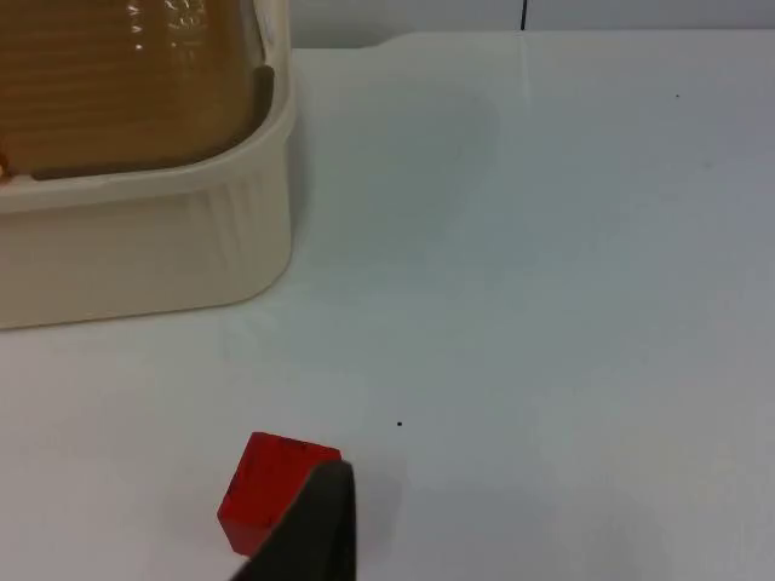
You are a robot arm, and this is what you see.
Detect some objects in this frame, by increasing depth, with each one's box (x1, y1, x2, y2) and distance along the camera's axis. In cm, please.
- red cube: [218, 432, 341, 557], 37.7 cm
- brown cardboard box: [0, 0, 264, 178], 38.7 cm
- beige plastic bin: [0, 0, 295, 328], 45.0 cm

